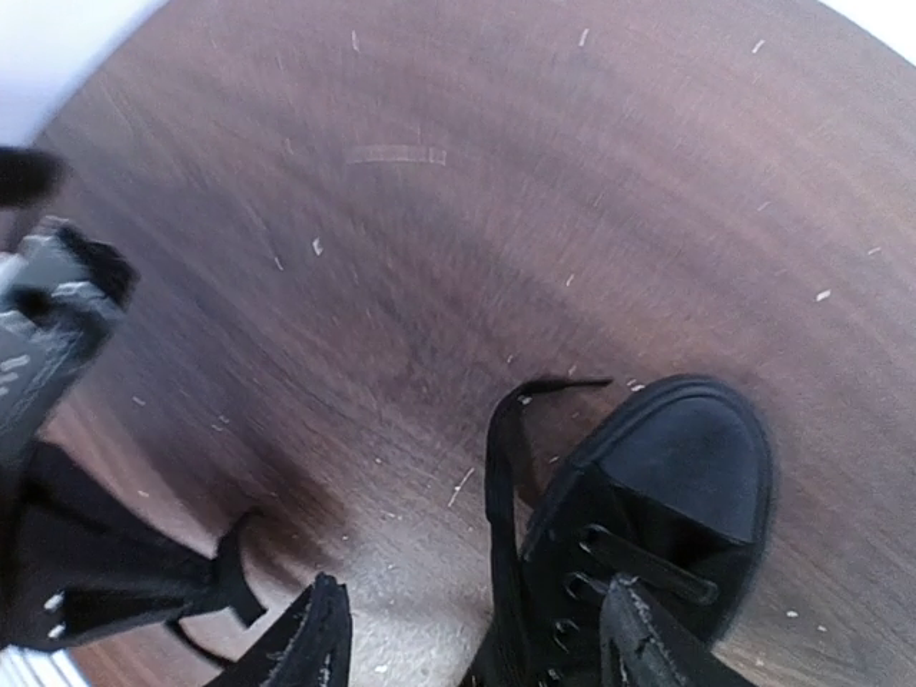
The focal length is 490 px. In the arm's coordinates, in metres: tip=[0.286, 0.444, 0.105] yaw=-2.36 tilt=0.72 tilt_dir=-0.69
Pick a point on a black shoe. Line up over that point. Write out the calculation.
Black shoe: at (647, 528)
Where the gripper would land: (491, 554)
Offset right in the image ≈ 0.051 m
Offset up in the image ≈ 0.009 m
Image right, in the arm's axes = (cos(yaw), sin(yaw)) = (cos(-2.36), sin(-2.36)) = (-0.710, -0.704)
Image up, in the arm's axes = (-sin(yaw), cos(yaw)) = (0.704, -0.710)
Move = offset right * image right + offset up * image up = 0.051 * (-0.710, -0.704) + 0.009 * (0.704, -0.710) = (-0.030, -0.042) m
Target = tip + move = (0.286, 0.444) + (-0.030, -0.042) = (0.256, 0.402) m
Length of the move = sqrt((-0.030)^2 + (-0.042)^2) = 0.052 m
Already lined up (within 0.02 m)? 0.052 >= 0.02, so no
